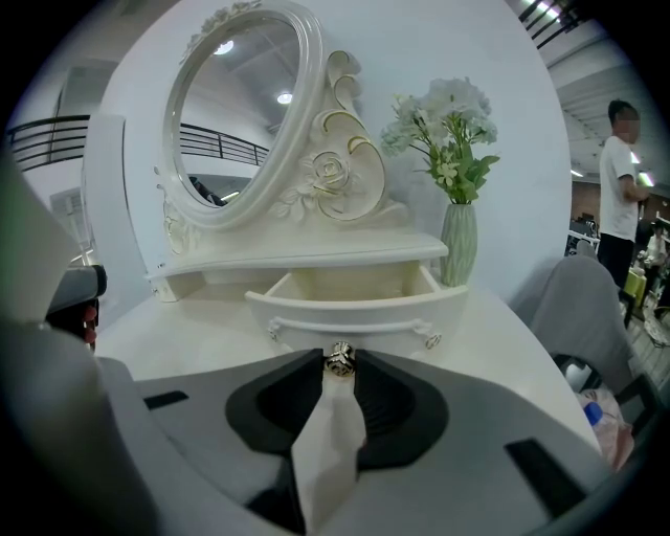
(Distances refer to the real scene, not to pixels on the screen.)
Between the point at (352, 203) and the point at (222, 141), the distance is 501.9 centimetres.
The camera is separated from the point at (308, 207) by 26.3 centimetres.
From where the picture was taken, the point at (202, 169) is about 269.4 centimetres away.
